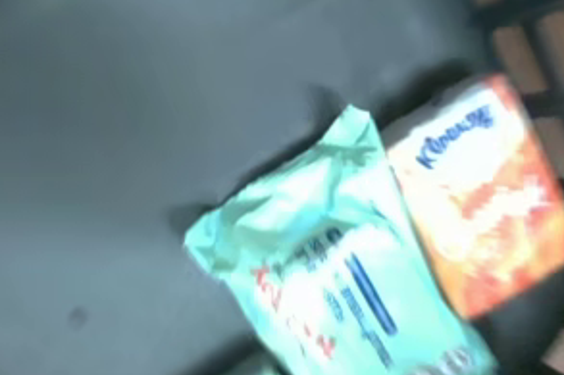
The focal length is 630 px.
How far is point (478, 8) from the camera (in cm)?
22.4
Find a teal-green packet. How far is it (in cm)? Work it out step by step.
Pixel: (307, 243)
Edge pixels: (274, 352), (419, 248)
Apparent span = sqrt((419 - 274)**2 + (352 - 248)**2) = 178 px
Real span ~ 6.5 cm
Depth = focal length * real span / apparent span = 630 * 6.5 / 178 = 23.0 cm
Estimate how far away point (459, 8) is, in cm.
23.1
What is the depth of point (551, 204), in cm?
22.6
